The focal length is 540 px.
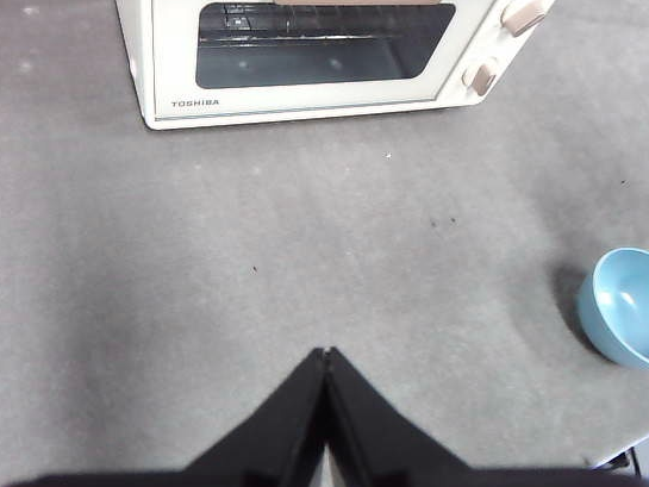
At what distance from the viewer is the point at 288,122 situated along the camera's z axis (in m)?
0.555

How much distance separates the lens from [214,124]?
498 millimetres

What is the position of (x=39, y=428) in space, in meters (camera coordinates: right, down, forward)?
(-0.196, 0.127, 0.371)

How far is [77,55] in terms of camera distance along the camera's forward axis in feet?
1.727

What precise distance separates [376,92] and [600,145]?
1.015 ft

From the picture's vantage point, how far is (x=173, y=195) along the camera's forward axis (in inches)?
18.97

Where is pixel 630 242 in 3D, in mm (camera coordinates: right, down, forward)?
(338, -1, 601)

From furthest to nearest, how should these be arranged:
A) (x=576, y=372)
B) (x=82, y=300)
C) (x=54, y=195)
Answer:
(x=576, y=372) → (x=54, y=195) → (x=82, y=300)

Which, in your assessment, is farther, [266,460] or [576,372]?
[576,372]

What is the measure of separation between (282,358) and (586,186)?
1.357 feet

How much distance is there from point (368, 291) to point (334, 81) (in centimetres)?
19.6

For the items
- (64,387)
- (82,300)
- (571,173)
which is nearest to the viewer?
(64,387)

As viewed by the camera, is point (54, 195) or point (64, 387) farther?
point (54, 195)

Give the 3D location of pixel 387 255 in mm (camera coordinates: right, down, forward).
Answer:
(60, 11, 509)

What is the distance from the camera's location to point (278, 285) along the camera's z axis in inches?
18.37

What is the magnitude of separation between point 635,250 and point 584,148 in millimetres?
177

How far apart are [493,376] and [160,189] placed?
339mm

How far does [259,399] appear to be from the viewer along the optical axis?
1.368 feet

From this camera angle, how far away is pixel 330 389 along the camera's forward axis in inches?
4.21

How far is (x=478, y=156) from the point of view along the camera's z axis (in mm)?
601

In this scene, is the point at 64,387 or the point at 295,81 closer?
the point at 64,387

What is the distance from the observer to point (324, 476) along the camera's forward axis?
1.323 ft

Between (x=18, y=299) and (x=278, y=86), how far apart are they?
273 mm
